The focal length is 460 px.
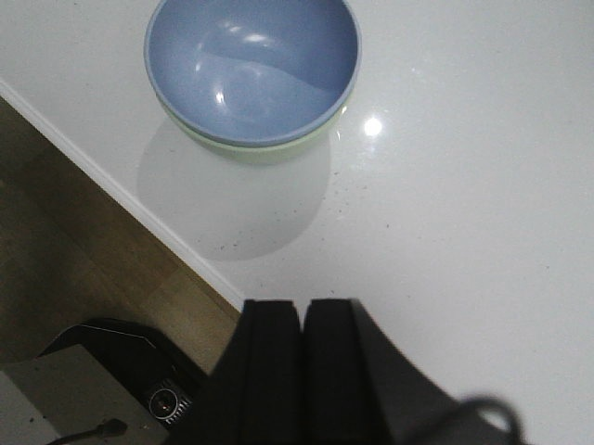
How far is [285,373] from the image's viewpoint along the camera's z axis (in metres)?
0.087

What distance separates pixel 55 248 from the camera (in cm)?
107.0

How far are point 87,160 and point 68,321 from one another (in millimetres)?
804

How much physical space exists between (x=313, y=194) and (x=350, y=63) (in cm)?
9.2

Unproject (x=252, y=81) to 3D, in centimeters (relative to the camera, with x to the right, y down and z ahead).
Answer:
(-3.1, -9.9, 34.5)

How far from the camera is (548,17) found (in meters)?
0.395

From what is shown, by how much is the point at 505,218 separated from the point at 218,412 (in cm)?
29.8

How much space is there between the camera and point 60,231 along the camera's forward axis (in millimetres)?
1085

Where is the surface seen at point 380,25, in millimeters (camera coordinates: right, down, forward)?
(73, -157, 388)

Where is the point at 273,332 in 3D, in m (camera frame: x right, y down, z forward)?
(-0.004, 0.026, 0.099)

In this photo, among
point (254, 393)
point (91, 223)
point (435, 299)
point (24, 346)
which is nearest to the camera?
point (254, 393)

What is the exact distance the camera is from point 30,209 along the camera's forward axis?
1.106m

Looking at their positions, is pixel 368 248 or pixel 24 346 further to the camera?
pixel 24 346

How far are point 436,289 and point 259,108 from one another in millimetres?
179

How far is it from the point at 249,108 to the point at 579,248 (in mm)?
252

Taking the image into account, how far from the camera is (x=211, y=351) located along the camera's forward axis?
0.989 meters

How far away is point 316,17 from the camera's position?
1.062 ft

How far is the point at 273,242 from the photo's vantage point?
31.7 cm

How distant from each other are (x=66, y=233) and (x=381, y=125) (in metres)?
0.955

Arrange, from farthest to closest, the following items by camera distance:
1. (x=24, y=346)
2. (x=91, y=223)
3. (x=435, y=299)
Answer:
1. (x=91, y=223)
2. (x=24, y=346)
3. (x=435, y=299)

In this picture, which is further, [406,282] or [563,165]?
[563,165]

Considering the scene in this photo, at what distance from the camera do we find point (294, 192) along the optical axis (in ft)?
1.084

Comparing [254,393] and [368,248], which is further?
[368,248]
